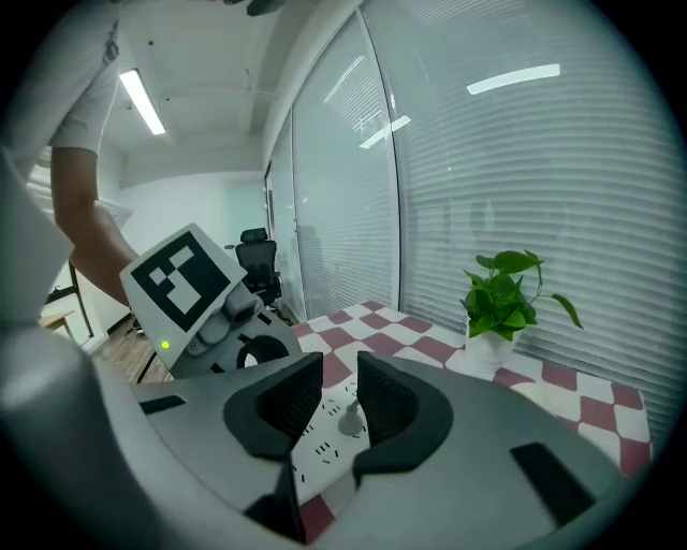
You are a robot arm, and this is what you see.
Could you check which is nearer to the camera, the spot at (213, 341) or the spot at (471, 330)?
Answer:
The spot at (213, 341).
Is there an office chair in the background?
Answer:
Yes, there is.
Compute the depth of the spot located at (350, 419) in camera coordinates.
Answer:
15.2 cm.
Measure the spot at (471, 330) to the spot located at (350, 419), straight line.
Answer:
19.9 cm.
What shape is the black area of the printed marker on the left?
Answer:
Square
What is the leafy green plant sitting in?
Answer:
The leafy green plant is sitting in a white pot.
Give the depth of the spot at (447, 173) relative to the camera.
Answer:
35.0 cm.
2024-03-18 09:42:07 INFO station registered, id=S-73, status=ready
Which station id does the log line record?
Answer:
The log line records station id S-73.
